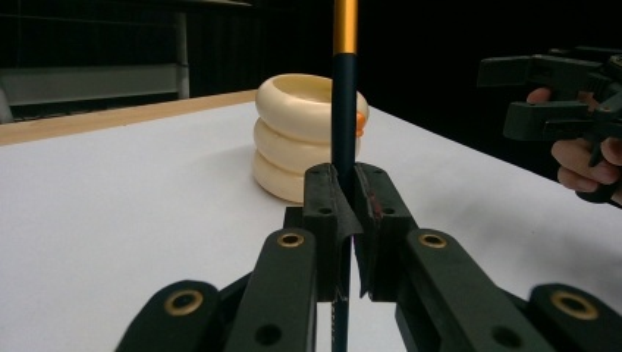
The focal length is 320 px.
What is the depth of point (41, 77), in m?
1.345
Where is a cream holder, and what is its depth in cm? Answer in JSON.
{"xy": [292, 99], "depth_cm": 25.7}
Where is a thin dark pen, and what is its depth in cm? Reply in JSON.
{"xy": [338, 151], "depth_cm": 9.2}
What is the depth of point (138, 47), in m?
1.550
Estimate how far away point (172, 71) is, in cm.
169.0
